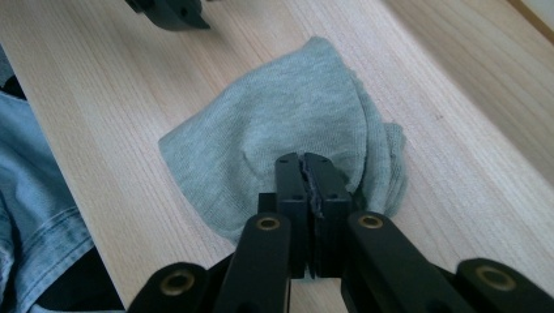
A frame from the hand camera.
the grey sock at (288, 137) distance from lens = 3.8 inches
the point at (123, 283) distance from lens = 4.8 inches
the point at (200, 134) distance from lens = 3.8 inches
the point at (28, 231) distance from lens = 5.9 inches
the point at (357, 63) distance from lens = 5.2 inches
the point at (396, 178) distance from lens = 4.1 inches
